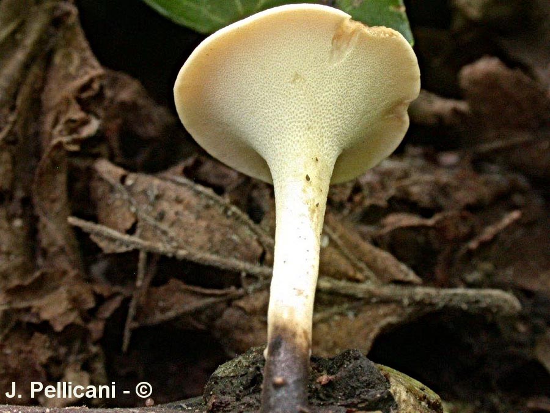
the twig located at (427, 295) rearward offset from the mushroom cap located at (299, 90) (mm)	25
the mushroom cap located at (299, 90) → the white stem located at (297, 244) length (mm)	25
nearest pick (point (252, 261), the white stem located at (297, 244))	white stem located at (297, 244)
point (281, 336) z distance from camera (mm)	123
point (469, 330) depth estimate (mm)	168
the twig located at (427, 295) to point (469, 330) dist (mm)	15
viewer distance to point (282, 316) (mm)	124
